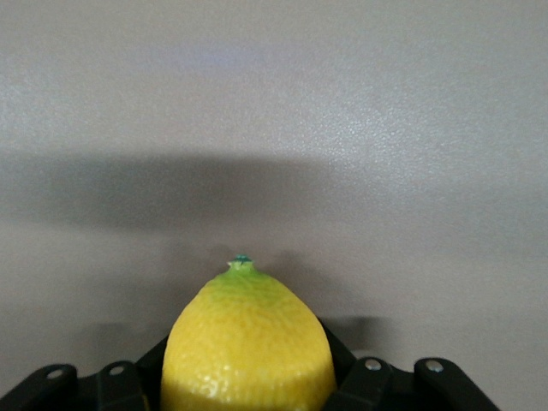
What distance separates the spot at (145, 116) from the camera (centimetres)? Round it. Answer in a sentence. Looking through the camera, the spot at (145, 116) is about 13 centimetres away.
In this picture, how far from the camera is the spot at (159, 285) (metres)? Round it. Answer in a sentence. Seen from the camera, the spot at (159, 285) lies at a depth of 0.14 metres.
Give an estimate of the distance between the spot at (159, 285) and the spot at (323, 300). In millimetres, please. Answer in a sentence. The direct distance between the spot at (159, 285) and the spot at (323, 300) works out to 72 millimetres.
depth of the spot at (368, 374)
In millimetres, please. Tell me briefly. The spot at (368, 374) sits 101 millimetres from the camera.
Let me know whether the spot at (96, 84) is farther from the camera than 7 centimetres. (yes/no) yes
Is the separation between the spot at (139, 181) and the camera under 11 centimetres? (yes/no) no
